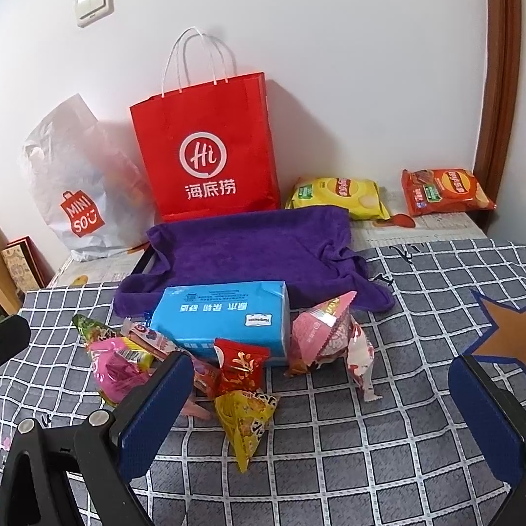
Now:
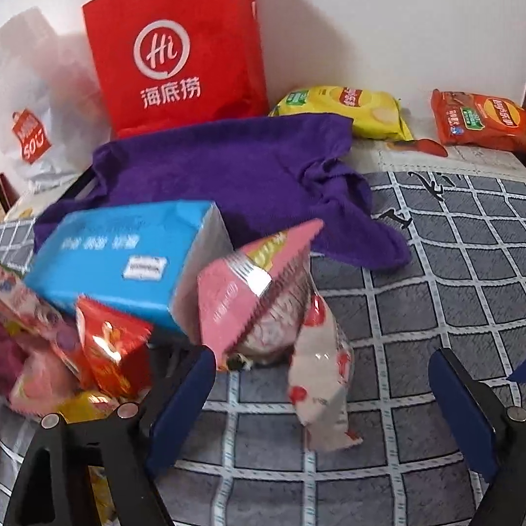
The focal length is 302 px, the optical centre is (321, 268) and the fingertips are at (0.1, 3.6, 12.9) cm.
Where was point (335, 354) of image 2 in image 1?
[368, 350]
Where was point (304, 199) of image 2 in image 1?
[324, 271]
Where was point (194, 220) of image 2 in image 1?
[276, 292]
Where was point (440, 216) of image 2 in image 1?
[411, 274]
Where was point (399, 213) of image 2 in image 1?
[385, 276]
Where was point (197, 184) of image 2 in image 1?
[247, 262]
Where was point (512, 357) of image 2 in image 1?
[458, 349]
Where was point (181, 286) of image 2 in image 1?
[284, 328]
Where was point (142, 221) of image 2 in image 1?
[242, 294]
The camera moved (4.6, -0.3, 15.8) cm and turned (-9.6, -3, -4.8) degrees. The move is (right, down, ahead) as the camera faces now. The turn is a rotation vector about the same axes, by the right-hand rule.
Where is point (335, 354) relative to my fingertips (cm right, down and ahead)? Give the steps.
In image 1: (368, 350)
Lens distortion: small
Without the rotation = (368, 350) rotated by (9.6, 3, 4.8) degrees = (378, 302)
Disparity in y = 302 - 354 = -52 px
Pixels from centre = 302 - 268 = 34 px
Depth = (focal length * move down - pixels from centre * move ahead) / disparity = (302 * (-0.3) - 34 * 15.8) / (-52) = (-90.6 - 537.2) / (-52) = -627.8 / (-52) = 12.1 cm
Right of the camera ~ 0.6 cm
Down from the camera ~ 3.6 cm
Offset = (right, down, depth) - fingertips = (0.6, 3.6, 12.1) - (0.1, 3.6, 12.9) = (0.5, 0.0, -0.8) cm
Between the fingers? yes
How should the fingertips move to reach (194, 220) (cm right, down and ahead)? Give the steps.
In image 1: (276, 292)
Lens distortion: too large to triangulate
Estimated depth ~ 16.9 cm
Right of the camera ~ -7.7 cm
Down from the camera ~ -2.9 cm
Offset = (right, down, depth) - fingertips = (-7.7, -2.9, 16.9) - (0.1, 3.6, 12.9) = (-7.8, -6.5, 4.0) cm
Between the fingers? no
